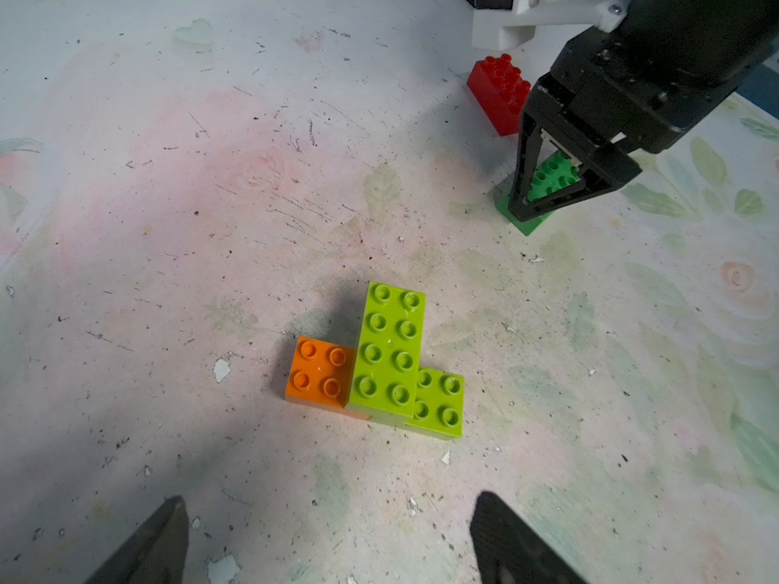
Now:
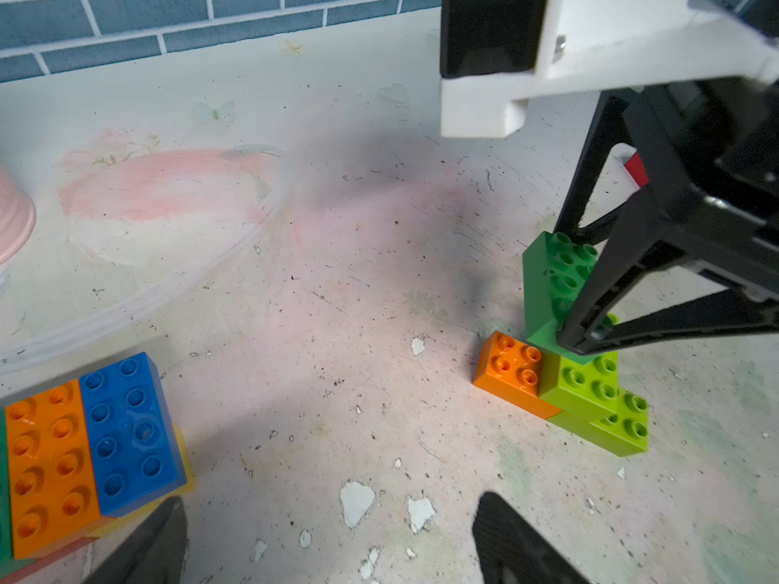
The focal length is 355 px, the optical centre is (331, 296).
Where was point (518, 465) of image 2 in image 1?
[335, 483]
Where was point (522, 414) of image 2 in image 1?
[342, 421]
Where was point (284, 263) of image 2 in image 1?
[48, 301]
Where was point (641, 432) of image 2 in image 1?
[452, 420]
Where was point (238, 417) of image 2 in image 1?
out of view
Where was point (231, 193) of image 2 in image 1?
out of view
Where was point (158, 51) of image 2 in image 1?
out of view
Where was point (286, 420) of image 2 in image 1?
[53, 510]
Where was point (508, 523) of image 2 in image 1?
on the gripper
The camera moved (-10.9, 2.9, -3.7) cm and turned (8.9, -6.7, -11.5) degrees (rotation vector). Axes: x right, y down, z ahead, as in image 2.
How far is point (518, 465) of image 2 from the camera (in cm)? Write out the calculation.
In image 1: (335, 483)
Lens distortion: small, but non-square pixels can throw off triangulation
Depth by eye ~ 20.9 cm
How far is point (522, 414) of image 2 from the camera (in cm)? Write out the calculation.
In image 1: (342, 421)
Lens distortion: small, but non-square pixels can throw off triangulation
Depth by eye ~ 22.5 cm
